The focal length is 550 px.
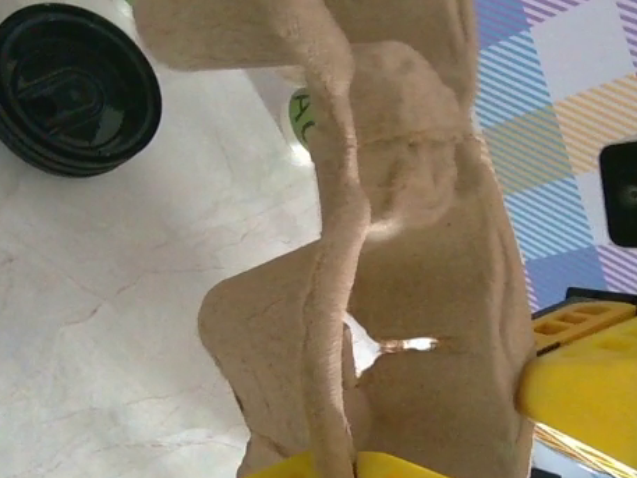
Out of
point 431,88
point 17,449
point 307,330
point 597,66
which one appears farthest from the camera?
point 597,66

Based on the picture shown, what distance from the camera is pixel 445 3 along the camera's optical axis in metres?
0.127

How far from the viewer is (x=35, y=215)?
0.319 m

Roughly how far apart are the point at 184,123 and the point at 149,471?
0.807ft

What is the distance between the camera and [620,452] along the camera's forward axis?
0.453 ft

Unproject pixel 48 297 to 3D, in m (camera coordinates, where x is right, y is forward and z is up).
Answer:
(-0.153, 0.313, -0.033)

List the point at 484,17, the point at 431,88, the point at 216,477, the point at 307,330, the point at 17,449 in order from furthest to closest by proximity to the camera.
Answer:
the point at 484,17
the point at 216,477
the point at 17,449
the point at 431,88
the point at 307,330

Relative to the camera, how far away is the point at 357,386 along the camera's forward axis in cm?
14.8

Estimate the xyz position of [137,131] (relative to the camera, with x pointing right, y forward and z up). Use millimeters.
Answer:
(-106, 329, 62)

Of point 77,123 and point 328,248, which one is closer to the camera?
point 328,248

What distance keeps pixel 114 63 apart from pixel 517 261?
11.00 inches

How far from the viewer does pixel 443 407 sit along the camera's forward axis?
0.148 metres

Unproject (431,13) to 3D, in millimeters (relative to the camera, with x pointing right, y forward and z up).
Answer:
(26, 129, 52)

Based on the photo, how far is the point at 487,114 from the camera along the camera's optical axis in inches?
26.54

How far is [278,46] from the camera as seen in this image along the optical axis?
0.090 meters

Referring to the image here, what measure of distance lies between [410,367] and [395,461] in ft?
0.231

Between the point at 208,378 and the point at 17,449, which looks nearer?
the point at 17,449

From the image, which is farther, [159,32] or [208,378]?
[208,378]

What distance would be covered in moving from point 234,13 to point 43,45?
10.35 inches

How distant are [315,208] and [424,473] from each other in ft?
1.451

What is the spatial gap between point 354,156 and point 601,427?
0.110 meters

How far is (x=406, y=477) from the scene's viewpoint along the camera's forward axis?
0.077 metres

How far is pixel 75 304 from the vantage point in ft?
1.061
